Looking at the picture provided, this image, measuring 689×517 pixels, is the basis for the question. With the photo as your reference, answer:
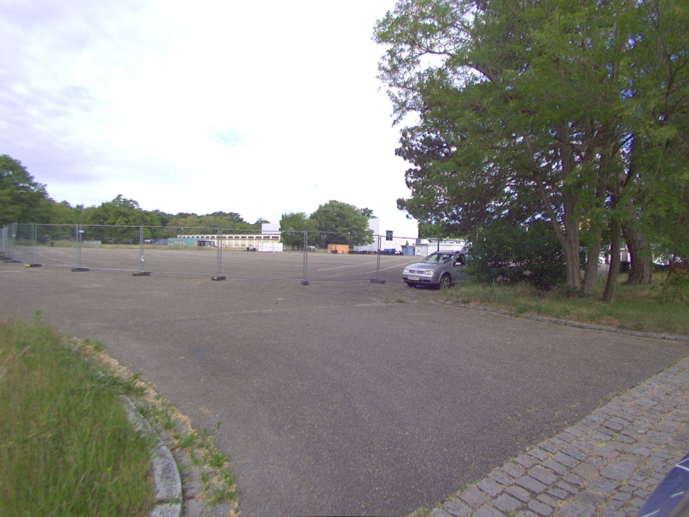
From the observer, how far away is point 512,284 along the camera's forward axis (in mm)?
13920

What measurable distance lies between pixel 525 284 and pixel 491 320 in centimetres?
445

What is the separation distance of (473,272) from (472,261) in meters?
1.03

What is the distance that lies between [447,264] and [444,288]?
2213 millimetres

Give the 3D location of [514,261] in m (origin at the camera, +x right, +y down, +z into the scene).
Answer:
(5.79, 0.09, 14.50)

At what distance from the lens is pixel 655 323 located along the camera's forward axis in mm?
8886

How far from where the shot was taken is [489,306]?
438 inches

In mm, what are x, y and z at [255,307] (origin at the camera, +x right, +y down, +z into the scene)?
(-2068, 1095, 10002)

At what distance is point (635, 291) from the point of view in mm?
15210

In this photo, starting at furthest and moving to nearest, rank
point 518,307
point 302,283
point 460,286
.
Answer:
point 302,283
point 460,286
point 518,307

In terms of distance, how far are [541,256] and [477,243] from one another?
2189 millimetres

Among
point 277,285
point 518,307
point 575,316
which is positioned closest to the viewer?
point 575,316

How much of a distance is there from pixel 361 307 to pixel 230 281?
7.08m

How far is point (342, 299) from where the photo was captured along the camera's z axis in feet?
40.1

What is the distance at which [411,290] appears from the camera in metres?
15.3

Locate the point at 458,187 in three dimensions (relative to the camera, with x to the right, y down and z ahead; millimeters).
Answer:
(3778, -2271, 14100)

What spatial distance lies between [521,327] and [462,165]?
6402mm

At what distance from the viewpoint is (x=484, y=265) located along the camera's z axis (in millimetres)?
14175

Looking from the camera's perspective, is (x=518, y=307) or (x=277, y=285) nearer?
(x=518, y=307)

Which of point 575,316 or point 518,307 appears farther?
point 518,307

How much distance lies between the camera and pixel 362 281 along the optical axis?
57.7 ft

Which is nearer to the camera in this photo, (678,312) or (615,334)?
(615,334)

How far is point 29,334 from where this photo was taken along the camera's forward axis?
533cm
